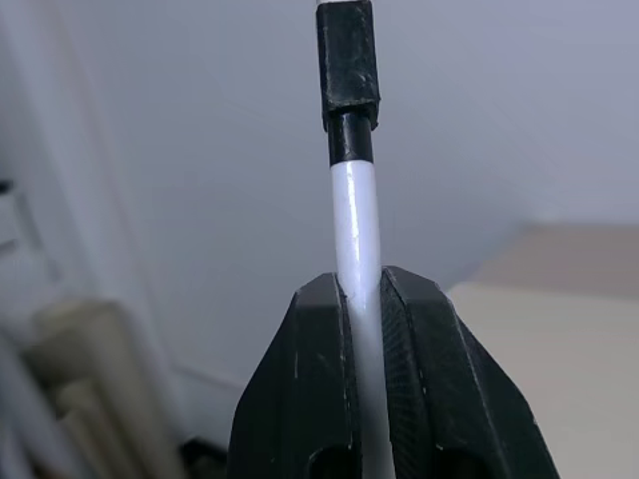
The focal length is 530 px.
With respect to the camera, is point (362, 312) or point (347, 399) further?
point (362, 312)

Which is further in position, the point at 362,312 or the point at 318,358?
the point at 362,312

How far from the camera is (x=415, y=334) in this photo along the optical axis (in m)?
0.07

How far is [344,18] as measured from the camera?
0.360 ft

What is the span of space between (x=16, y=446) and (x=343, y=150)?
995mm

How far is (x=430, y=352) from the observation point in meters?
0.07

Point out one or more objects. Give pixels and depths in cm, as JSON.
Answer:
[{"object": "black cap", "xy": [348, 59], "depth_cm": 10.7}]

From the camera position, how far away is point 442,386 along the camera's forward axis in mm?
64

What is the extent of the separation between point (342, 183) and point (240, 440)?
0.184 feet

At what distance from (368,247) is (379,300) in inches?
0.42

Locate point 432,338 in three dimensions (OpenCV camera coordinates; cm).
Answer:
(1.5, 1.3, 7.1)

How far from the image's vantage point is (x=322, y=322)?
0.08 m

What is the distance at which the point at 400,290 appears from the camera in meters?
0.08

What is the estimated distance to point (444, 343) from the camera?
7.1 cm

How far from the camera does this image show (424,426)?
2.40 inches

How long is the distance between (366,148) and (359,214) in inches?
0.57

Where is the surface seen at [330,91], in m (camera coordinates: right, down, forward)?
(0.002, -0.030, 0.107)
